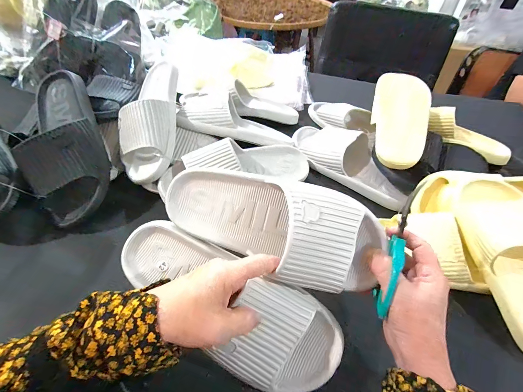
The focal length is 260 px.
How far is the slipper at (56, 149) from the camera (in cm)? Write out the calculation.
Opposite edges: (44, 76), (90, 215)
Actual size across the view ≈ 23.4 cm
Apparent size = √((90 - 44)² + (215 - 76)²) = 146 px
Depth = focal length · actual size / apparent size = 260 · 23.4 / 146 = 41.7 cm
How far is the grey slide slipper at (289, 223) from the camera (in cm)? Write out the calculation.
Opposite edges: (167, 190), (385, 251)
Actual size across the view ≈ 24.2 cm
Apparent size = √((385 - 167)² + (251 - 190)²) = 226 px
Depth = focal length · actual size / apparent size = 260 · 24.2 / 226 = 27.8 cm
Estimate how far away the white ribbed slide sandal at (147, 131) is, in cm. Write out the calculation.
Opposite edges: (153, 65), (150, 184)
Actual size across the view ≈ 21.2 cm
Apparent size = √((153 - 150)² + (184 - 65)²) = 119 px
Depth = focal length · actual size / apparent size = 260 · 21.2 / 119 = 46.3 cm
